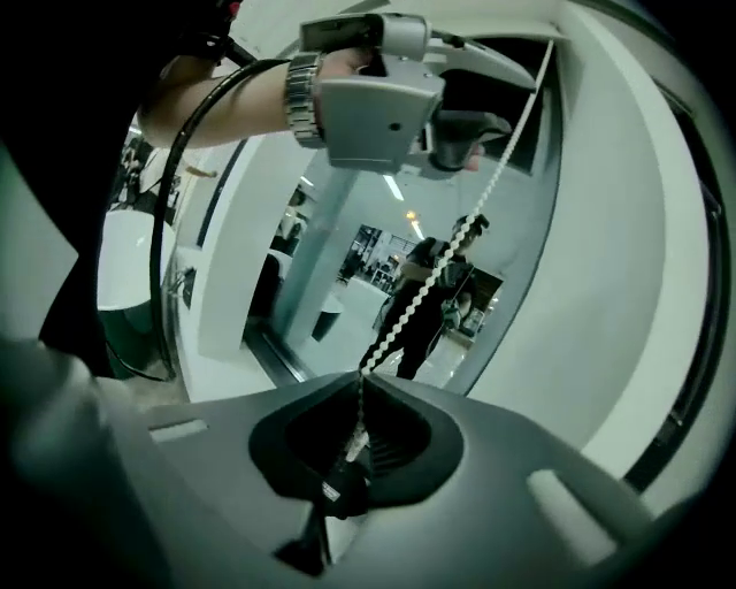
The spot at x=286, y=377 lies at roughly 62 centimetres from the camera.
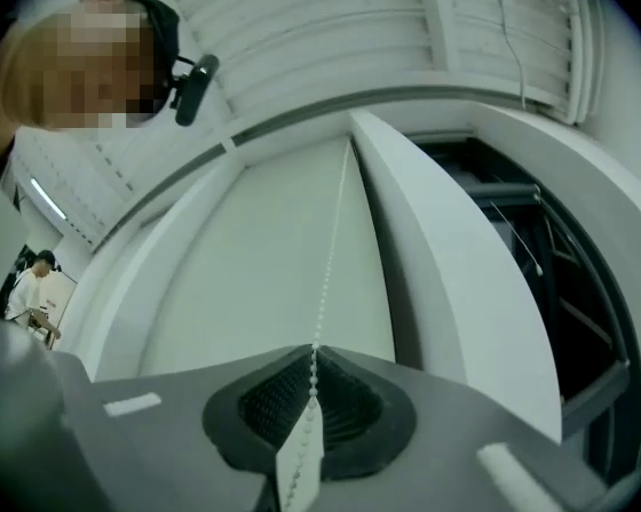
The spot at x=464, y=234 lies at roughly 16 centimetres from the camera.
